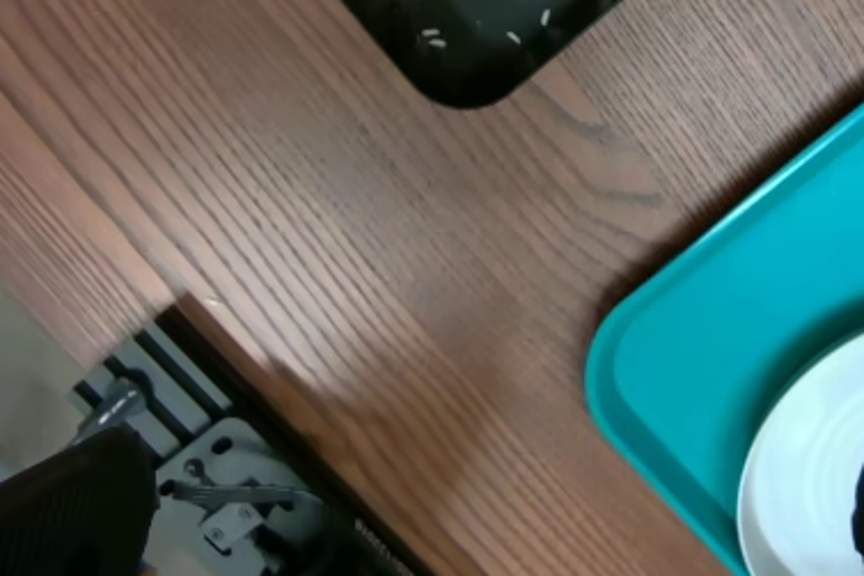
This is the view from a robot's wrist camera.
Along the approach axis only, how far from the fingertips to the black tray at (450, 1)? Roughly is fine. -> Close to 234 mm.
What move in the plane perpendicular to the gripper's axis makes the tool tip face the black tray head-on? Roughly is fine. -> Adjust 22 mm left and 14 mm up.
